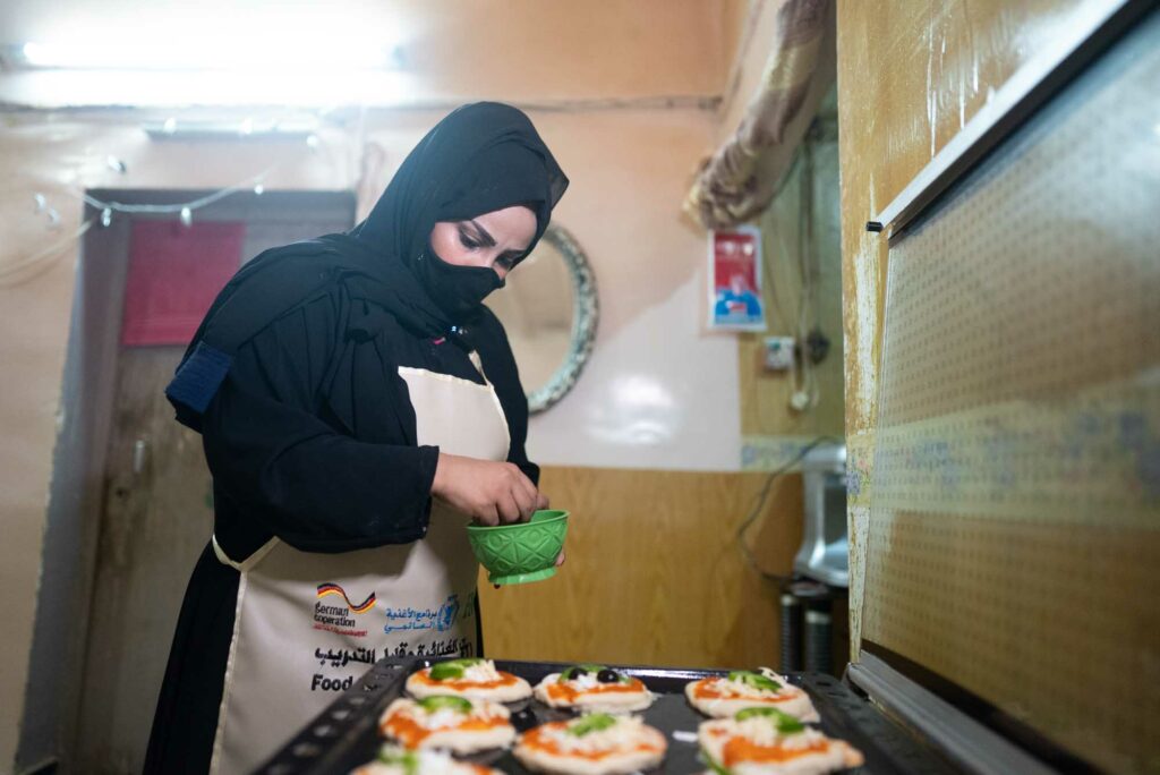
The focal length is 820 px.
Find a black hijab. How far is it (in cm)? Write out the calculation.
Pixel: (385, 245)
Edge pixels: (165, 388), (542, 144)
Apparent size = √((542 − 165)² + (388 − 144)²) = 449 px
True size ≈ 55.0 cm
Depth = focal length × true size / apparent size = 820 × 55.0 / 449 = 100.4 cm
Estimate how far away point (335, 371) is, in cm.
93.0
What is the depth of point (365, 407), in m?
0.92
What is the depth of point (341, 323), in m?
0.94
